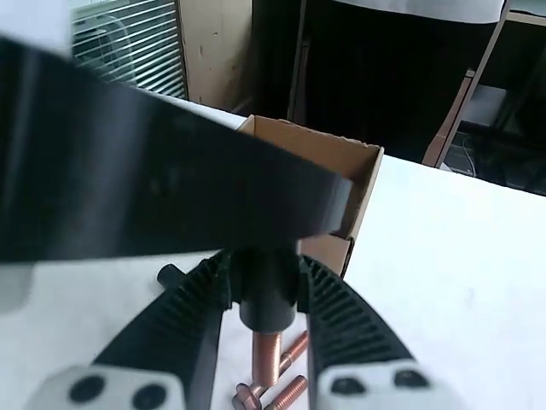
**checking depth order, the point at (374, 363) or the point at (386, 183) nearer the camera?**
point at (374, 363)

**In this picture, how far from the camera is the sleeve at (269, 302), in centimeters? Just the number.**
12.9

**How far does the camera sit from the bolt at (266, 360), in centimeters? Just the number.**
14.4

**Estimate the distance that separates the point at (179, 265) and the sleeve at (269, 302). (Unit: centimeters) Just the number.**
22.0

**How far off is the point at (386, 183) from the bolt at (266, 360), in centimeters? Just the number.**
34.6

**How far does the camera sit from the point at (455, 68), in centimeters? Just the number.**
82.8

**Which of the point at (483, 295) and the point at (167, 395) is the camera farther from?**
point at (483, 295)

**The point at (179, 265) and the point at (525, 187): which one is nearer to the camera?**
point at (179, 265)

